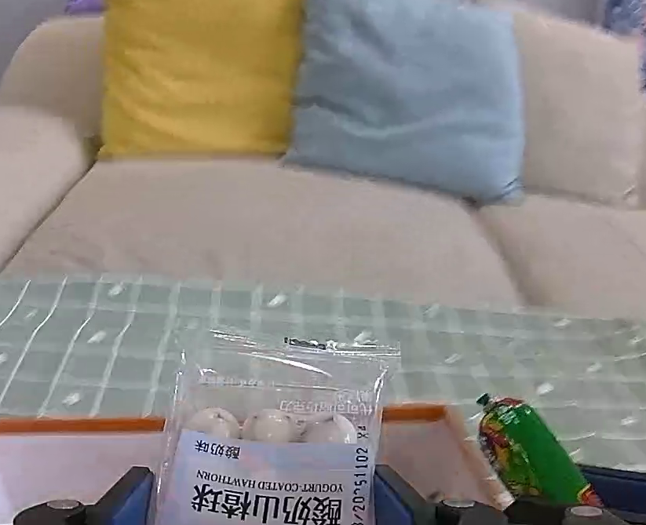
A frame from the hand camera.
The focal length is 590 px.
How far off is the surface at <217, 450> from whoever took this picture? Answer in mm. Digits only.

139

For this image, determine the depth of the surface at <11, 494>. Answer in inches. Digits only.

12.6

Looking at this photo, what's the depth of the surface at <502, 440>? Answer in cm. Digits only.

17.6

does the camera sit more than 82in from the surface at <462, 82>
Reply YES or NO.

NO

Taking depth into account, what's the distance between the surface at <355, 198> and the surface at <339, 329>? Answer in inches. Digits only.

14.4

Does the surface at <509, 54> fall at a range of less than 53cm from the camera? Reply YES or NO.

NO

